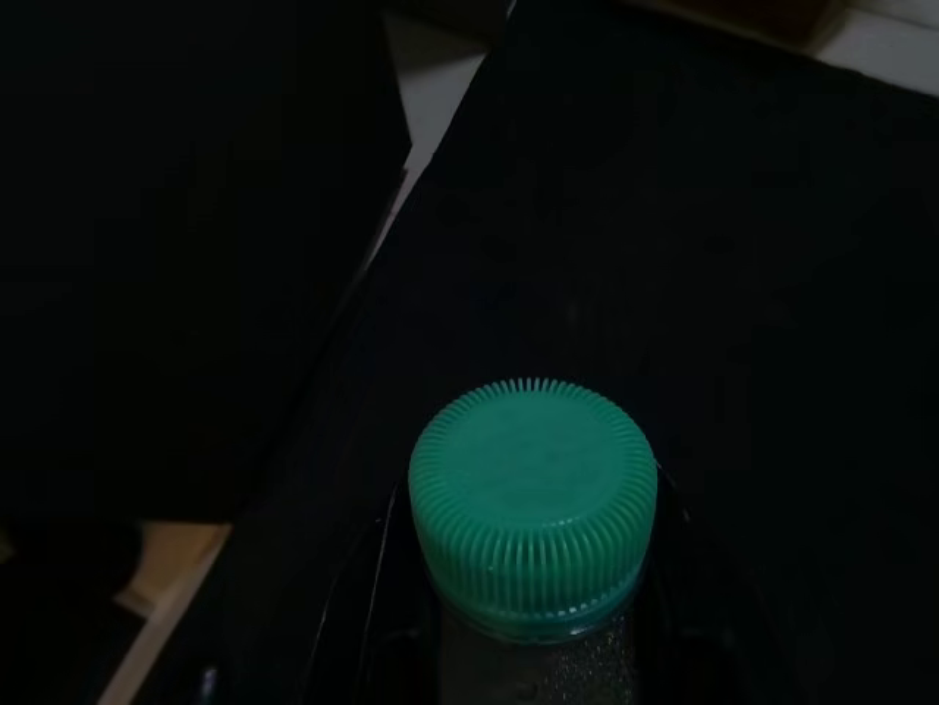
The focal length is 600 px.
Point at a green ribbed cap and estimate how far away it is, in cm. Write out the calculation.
Position in the image: (533, 470)
Edge pixels: (413, 510), (653, 510)
Apparent span = 653 - 413 = 240 px
True span ~ 2.9 cm
Distance from the camera = focal length * true span / apparent span = 600 * 2.9 / 240 = 7.2 cm
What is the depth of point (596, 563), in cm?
6.8
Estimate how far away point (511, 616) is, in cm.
6.8
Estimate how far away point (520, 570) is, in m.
0.065
